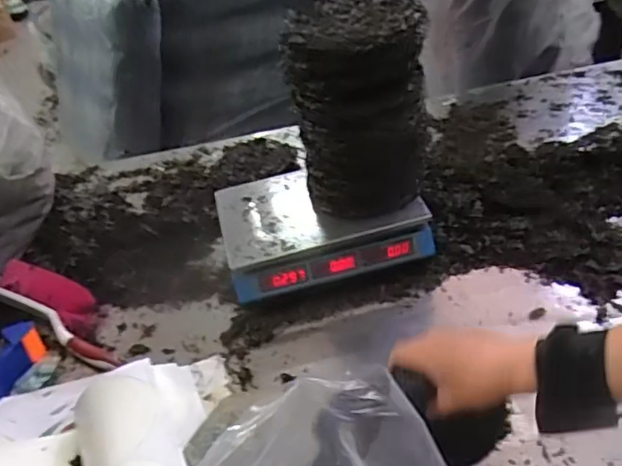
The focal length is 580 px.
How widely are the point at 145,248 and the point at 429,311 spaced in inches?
21.74

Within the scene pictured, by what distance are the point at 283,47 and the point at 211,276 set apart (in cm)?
42.5

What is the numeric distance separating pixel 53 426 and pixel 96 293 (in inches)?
11.31

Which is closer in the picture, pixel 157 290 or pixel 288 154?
pixel 157 290

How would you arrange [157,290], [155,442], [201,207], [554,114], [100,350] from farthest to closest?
1. [554,114]
2. [201,207]
3. [157,290]
4. [100,350]
5. [155,442]

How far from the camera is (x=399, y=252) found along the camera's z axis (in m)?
0.943

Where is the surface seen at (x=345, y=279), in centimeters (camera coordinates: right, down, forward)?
(5.8, 7.7, 95.4)

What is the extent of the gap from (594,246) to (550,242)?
0.071 metres

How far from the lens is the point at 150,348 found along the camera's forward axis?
37.32 inches

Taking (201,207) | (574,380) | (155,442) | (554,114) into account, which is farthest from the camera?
(554,114)

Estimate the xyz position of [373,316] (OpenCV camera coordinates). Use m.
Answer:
(0.106, 0.143, 0.965)

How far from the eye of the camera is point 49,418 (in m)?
0.850

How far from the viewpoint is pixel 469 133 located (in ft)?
4.203

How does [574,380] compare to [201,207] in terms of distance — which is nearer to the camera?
[574,380]

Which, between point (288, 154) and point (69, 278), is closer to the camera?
point (69, 278)

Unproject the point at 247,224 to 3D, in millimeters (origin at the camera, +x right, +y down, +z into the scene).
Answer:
(-105, -12, 996)

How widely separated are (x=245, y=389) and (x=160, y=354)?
0.181m

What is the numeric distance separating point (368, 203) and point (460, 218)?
19.4 centimetres

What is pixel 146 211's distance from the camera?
1236 millimetres

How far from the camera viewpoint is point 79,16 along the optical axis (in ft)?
7.259

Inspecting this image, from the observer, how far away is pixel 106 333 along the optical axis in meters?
0.986

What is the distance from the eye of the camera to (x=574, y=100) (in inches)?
52.83

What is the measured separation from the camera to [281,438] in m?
0.714
